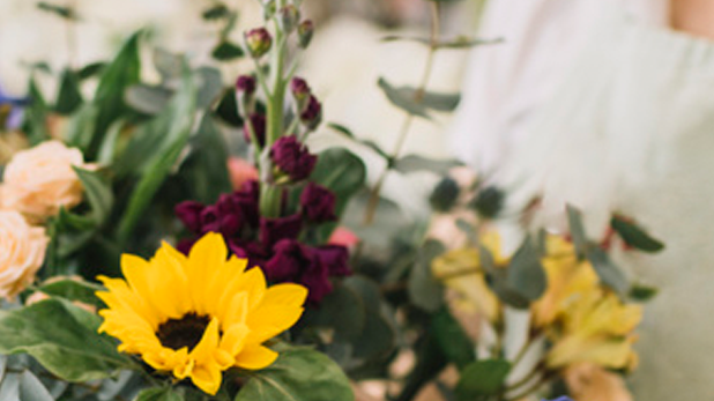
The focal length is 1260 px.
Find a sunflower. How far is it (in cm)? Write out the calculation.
Location: (198, 311)
Endpoints: (98, 295), (295, 319)
Span in pixels = sqrt((295 - 98)^2 + (319 - 295)^2) = 198 px
Real span: about 8.8 cm
Distance from the camera = focal length * real span / span in pixels = 1260 * 8.8 / 198 = 56.0 cm
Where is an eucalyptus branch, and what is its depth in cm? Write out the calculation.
Location: (409, 114)
Endpoints: (369, 223), (438, 7)
Span in pixels = sqrt((438 - 369)^2 + (223 - 7)^2) = 227 px
Real span: about 13.0 cm
Distance from the camera = focal length * real span / span in pixels = 1260 * 13.0 / 227 = 72.2 cm
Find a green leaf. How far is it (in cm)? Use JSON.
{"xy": [47, 338], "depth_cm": 58.2}
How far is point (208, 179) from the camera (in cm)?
69.5
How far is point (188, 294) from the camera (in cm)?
56.5
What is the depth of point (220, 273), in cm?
55.9
